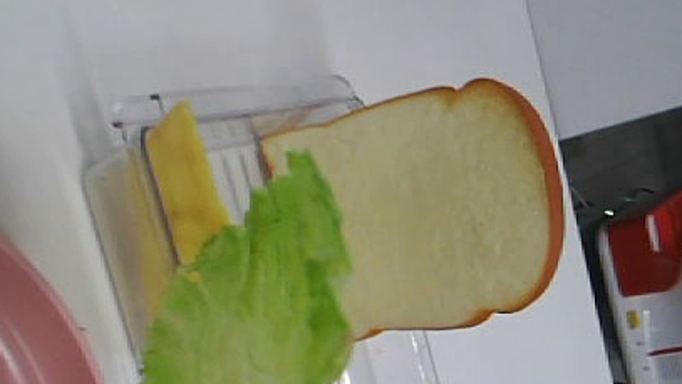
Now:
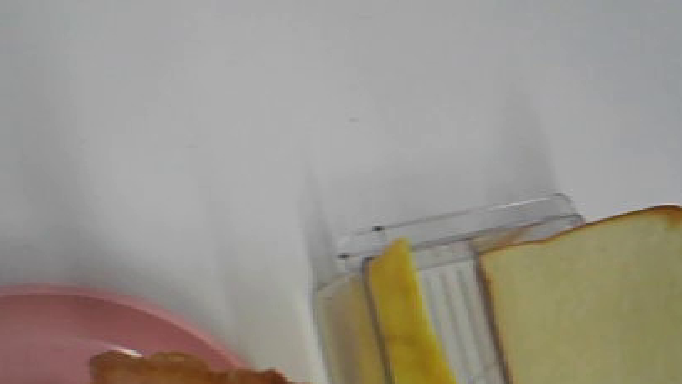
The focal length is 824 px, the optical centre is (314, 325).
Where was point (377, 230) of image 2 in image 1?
[154, 99]
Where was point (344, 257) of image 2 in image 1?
[119, 125]
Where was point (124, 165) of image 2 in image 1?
out of view
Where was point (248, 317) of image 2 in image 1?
[7, 195]
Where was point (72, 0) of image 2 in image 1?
out of view
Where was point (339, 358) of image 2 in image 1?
[115, 243]
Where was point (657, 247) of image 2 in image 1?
[436, 127]
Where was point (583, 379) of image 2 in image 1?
[366, 263]
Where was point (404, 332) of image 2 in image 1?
[190, 206]
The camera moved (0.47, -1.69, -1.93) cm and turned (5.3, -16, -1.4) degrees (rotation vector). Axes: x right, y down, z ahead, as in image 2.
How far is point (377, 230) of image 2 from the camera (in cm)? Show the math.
Match in image 1: (154, 99)
Lens distortion: small
Corrected for the turn = (154, 99) rotated by (-5.3, 16, 1.4) degrees = (392, 181)
Parallax in y = 181 - 230 = -49 px
Pixels from centre = 181 - 325 = -144 px
Depth = (focal length × move down - pixels from centre × move ahead) / parallax = (824 × (-1.69) - (-144) × (-1.93)) / (-49) = (-1392.56 - 277.92) / (-49) = -1670.48 / (-49) = 34.1 cm
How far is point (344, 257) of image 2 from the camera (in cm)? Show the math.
Match in image 1: (119, 125)
Lens distortion: small
Corrected for the turn = (119, 125) rotated by (-5.3, 16, 1.4) degrees = (358, 207)
Parallax in y = 207 - 257 = -50 px
Pixels from centre = 207 - 325 = -118 px
Depth = (focal length × move down - pixels from centre × move ahead) / parallax = (824 × (-1.69) - (-118) × (-1.93)) / (-50) = (-1392.56 - 227.74) / (-50) = -1620.3 / (-50) = 32.4 cm
